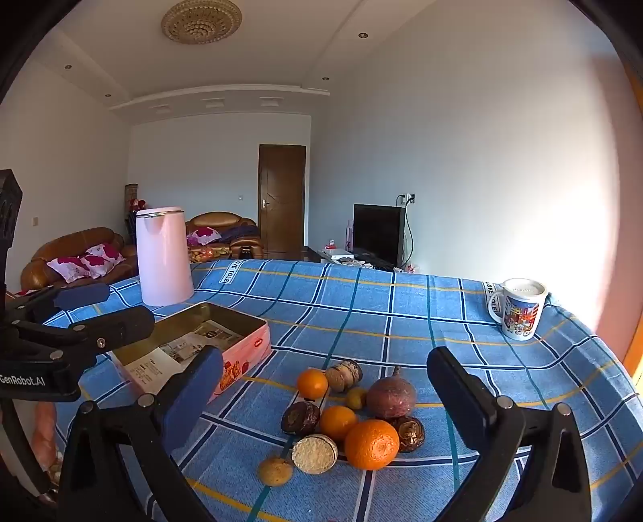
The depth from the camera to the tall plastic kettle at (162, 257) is 453 mm.
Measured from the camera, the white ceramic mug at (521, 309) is 333 mm away.
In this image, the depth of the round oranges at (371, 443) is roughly 160 mm.
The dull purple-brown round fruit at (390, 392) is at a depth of 211 mm.
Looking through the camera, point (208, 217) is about 3667 mm away.
